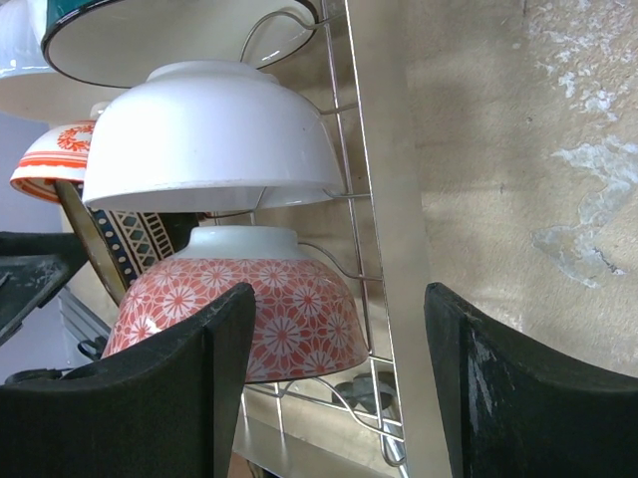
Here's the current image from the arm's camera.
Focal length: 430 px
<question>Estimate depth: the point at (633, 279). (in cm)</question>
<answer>The camera is 16.0 centimeters from the point at (633, 279).</answer>
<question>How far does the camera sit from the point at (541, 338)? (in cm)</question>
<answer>The point at (541, 338) sits about 19.0 centimeters away.</answer>
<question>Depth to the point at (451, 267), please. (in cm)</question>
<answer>Roughly 21.8 centimeters from the viewpoint.</answer>
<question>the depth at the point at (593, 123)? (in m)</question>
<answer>The point at (593, 123) sits about 0.163 meters away.</answer>
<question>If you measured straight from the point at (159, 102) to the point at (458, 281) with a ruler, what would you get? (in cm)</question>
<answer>Roughly 15.7 centimeters in a straight line.</answer>
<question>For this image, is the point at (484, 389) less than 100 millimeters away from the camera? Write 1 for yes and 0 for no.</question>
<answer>1</answer>
